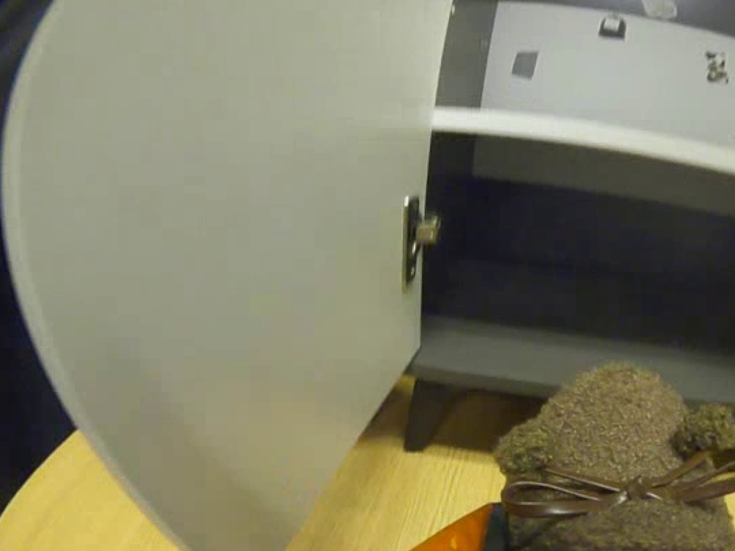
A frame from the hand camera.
Question: Is the point at (x=651, y=31) less than 20 centimetres from the camera?
Answer: No.

Question: Range to the point at (x=715, y=248)? Roughly is fine.
Answer: 52 centimetres.

Question: whats closer to the camera the point at (x=615, y=139) or the point at (x=610, y=529)
Answer: The point at (x=610, y=529).

Question: What's the depth of the point at (x=673, y=19) in this frame? Roughly is fine.
Answer: 43 centimetres.

Question: Find the distance between the point at (x=679, y=90) and the camera. Roughly is fine.
Answer: 47 centimetres.

Question: What's the camera depth reading for the point at (x=482, y=105)? Roughly is fine.
Answer: 61 centimetres.

